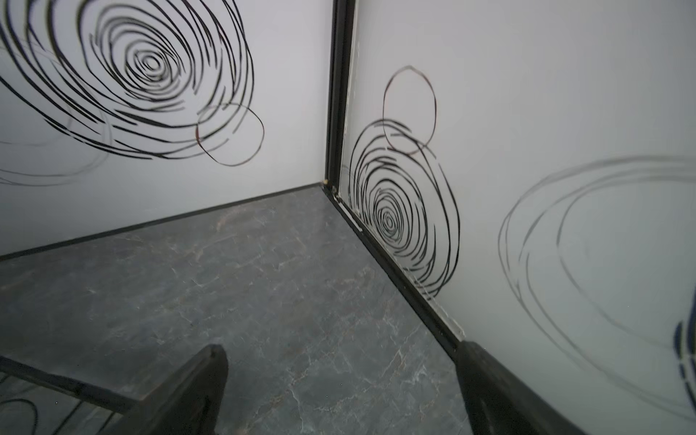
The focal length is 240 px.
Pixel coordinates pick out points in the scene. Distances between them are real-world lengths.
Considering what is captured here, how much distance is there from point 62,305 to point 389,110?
1.765 feet

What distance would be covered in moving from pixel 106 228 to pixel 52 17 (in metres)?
0.30

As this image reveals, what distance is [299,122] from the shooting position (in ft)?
1.71

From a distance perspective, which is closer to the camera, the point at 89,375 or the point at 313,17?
the point at 89,375

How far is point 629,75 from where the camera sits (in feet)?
0.55

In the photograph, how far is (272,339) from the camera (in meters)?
0.32

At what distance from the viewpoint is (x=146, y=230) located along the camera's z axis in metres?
0.44

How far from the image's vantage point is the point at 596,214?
19.9cm

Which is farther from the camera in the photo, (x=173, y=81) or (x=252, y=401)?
(x=173, y=81)

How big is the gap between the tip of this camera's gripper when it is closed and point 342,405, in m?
0.23

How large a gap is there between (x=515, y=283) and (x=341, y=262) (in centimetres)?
24.4

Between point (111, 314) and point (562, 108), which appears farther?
point (111, 314)

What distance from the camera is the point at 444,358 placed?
0.31 meters

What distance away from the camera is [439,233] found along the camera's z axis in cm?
36.1

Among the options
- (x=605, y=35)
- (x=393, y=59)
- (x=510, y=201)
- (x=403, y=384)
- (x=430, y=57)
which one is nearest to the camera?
(x=605, y=35)

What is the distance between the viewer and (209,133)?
17.87 inches

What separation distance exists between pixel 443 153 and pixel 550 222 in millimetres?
139

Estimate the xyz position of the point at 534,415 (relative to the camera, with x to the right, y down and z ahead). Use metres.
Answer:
(0.048, 0.046, 0.060)

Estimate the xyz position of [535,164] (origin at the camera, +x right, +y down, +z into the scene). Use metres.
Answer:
(0.185, -0.047, 0.231)

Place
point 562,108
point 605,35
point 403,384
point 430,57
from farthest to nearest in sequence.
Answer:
point 430,57 > point 403,384 > point 562,108 > point 605,35

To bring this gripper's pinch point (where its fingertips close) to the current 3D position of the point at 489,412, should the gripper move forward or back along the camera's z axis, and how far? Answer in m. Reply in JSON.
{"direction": "back", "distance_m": 0.017}

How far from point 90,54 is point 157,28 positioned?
0.09 metres

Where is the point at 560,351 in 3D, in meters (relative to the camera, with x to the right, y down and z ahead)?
(0.220, 0.126, 0.243)

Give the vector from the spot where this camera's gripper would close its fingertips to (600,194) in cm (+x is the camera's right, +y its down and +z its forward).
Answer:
(20.8, -6.7, 10.0)

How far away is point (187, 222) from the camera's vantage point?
1.513 ft

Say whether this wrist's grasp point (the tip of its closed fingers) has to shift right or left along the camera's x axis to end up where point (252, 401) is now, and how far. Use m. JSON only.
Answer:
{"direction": "left", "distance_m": 0.097}

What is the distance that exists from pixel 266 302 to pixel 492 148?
340 millimetres
